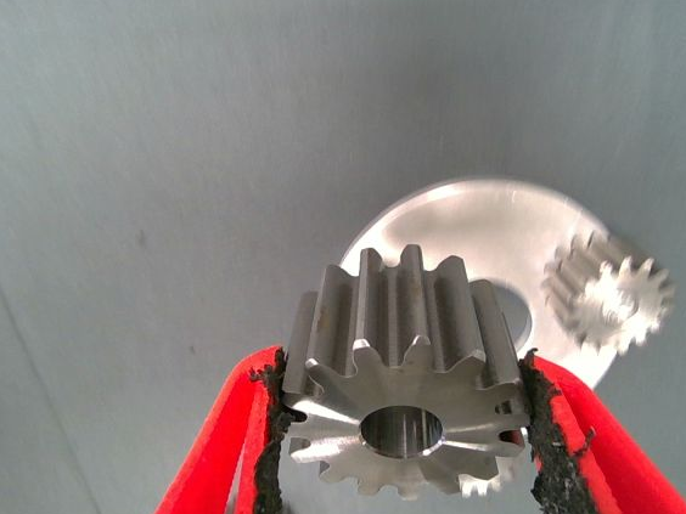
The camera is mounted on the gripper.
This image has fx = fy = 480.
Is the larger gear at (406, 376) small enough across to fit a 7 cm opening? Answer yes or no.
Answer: yes
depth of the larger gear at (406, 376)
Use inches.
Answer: 3.2 in
